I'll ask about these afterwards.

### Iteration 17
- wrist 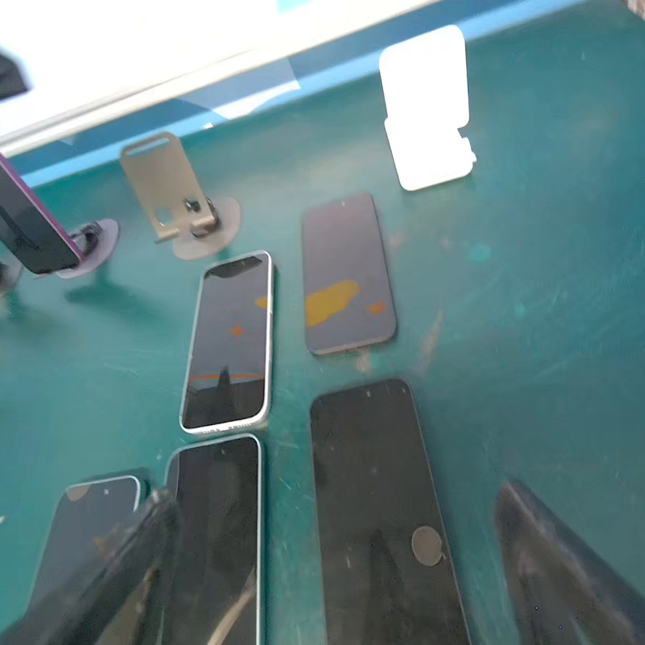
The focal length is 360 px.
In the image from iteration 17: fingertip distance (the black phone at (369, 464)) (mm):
135

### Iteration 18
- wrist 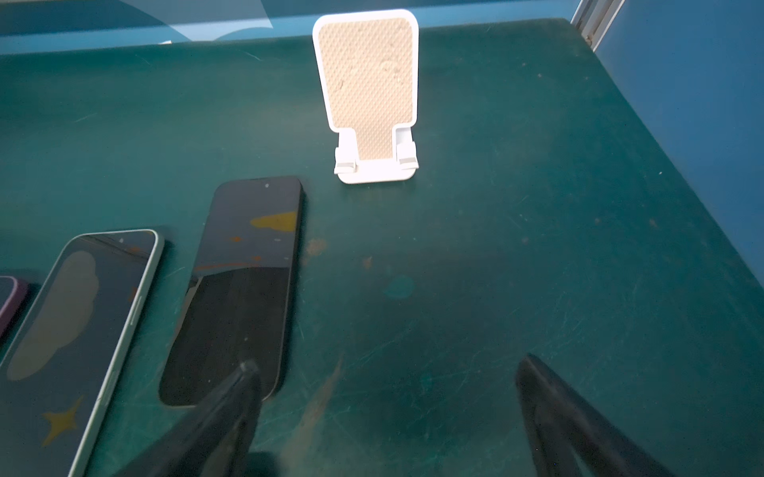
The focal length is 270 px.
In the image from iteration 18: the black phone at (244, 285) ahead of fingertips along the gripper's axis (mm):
83
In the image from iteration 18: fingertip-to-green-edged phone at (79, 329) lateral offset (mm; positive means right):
-195
